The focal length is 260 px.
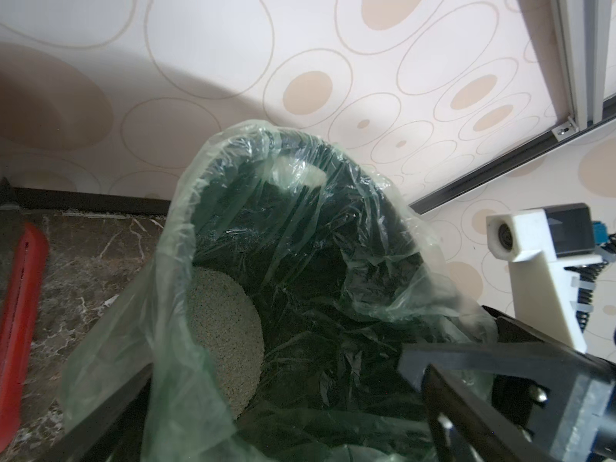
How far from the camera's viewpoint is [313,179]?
0.709 ft

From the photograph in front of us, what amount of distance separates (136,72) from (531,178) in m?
0.754

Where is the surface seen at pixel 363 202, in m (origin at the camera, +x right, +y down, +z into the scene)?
(0.046, -0.023, 0.223)

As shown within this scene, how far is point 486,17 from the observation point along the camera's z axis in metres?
0.277

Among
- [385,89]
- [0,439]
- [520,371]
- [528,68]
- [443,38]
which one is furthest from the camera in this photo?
[528,68]

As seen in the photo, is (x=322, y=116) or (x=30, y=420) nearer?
(x=30, y=420)

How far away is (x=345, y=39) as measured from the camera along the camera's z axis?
0.250 metres

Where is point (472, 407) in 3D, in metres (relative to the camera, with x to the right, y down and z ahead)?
(0.045, 0.045, 0.073)

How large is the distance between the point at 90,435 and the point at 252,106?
0.943ft

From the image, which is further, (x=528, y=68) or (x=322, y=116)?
(x=528, y=68)

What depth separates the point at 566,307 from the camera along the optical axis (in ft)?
0.546

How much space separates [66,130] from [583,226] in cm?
41.4

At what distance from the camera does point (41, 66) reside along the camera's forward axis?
0.598 feet

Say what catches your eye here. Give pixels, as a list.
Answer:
- green liner (181, 224)

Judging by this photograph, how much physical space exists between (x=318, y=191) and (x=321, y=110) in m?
0.150

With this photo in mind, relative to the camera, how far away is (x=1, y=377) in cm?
17.3

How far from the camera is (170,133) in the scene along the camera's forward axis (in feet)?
0.914

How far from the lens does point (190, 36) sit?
0.202 m
